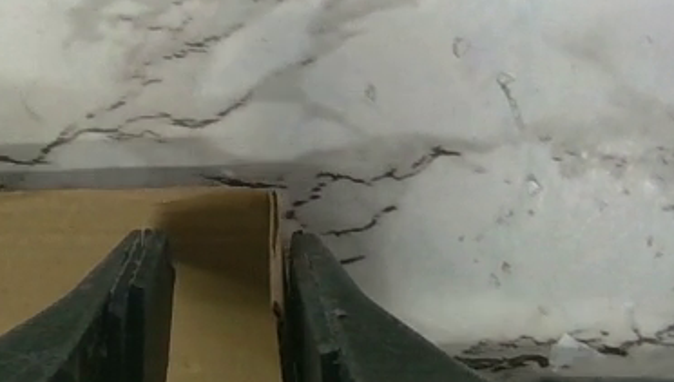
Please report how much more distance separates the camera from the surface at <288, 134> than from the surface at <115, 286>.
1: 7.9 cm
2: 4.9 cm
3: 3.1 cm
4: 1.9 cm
2

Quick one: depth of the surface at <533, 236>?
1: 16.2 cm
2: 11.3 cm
1

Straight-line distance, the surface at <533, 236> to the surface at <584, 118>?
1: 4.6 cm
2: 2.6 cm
2

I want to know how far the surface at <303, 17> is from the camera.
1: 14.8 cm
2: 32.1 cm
1

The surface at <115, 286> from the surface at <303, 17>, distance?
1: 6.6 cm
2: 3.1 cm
1

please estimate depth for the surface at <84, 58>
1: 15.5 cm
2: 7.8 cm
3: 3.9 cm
1

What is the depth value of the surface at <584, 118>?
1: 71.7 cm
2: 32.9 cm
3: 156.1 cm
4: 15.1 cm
4

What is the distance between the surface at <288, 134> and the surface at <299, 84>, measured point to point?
1.1 cm

